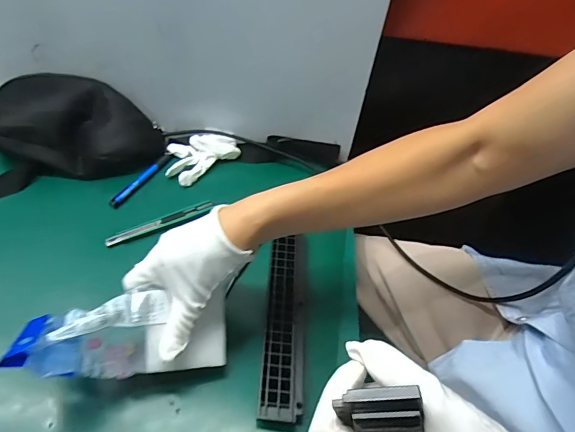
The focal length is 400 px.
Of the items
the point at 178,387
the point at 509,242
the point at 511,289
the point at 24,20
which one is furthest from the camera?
the point at 509,242

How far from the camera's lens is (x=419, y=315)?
0.529 metres

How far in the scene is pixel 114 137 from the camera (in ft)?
1.717

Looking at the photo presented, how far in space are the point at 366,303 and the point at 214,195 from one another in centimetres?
26.4

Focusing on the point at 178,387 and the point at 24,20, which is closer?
the point at 178,387

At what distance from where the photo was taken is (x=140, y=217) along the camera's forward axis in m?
0.509

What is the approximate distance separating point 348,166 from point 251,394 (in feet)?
0.742

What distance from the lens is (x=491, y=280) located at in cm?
48.0

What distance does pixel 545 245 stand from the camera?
591mm

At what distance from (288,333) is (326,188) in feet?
0.511

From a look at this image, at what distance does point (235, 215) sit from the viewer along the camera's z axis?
32.1cm

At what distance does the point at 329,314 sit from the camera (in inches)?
16.93

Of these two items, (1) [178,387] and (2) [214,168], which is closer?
(1) [178,387]

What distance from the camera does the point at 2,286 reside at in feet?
1.418

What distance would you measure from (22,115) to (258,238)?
1.344ft

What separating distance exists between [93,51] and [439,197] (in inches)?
18.95

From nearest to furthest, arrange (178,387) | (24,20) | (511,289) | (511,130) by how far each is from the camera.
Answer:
(511,130), (178,387), (511,289), (24,20)

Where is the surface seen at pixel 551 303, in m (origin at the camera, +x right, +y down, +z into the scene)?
(0.249, 0.083, 0.397)

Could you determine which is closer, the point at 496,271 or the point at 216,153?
the point at 496,271

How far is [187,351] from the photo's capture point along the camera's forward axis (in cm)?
34.6

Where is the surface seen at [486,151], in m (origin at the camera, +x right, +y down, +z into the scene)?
(0.155, -0.050, 0.325)

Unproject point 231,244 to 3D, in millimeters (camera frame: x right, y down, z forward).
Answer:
(-45, 22, 314)

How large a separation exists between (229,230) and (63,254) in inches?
10.94
